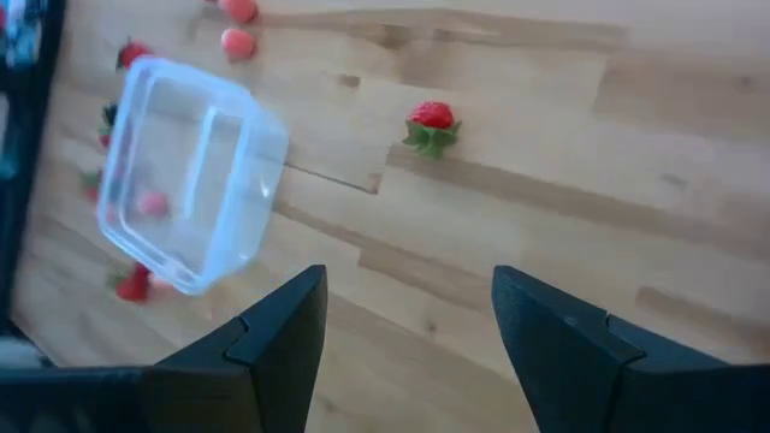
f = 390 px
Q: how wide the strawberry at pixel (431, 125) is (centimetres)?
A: 3.5 centimetres
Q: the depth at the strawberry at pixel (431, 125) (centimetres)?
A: 27.0 centimetres
